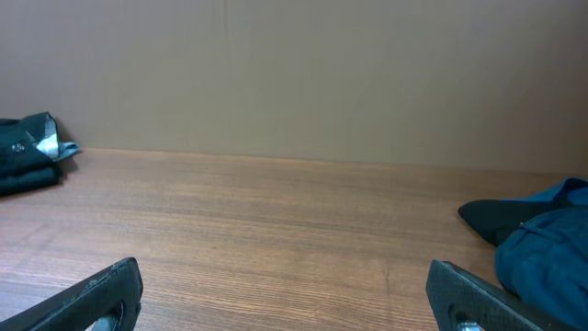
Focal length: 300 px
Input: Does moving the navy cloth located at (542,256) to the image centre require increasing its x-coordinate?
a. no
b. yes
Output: a
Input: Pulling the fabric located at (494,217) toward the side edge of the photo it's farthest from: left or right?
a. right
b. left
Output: b
